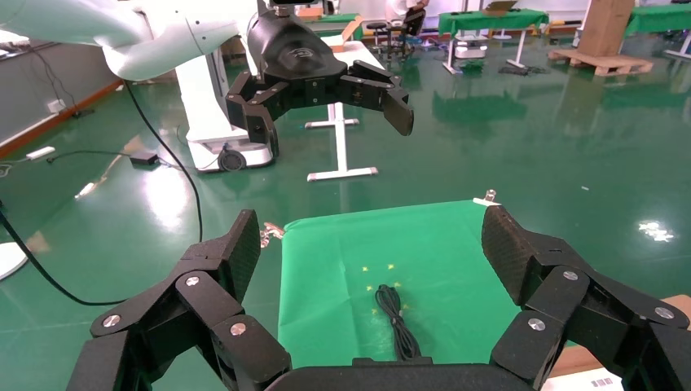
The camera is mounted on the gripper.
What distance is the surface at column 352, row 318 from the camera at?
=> Around 69.7 cm.
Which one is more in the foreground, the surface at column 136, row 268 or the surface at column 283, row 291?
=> The surface at column 283, row 291.
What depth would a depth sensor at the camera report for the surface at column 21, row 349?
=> Around 78.3 cm.
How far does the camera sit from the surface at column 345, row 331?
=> Around 67.1 cm.
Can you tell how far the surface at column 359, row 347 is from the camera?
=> Around 64.3 cm.
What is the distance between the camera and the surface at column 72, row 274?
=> Around 106.7 cm.
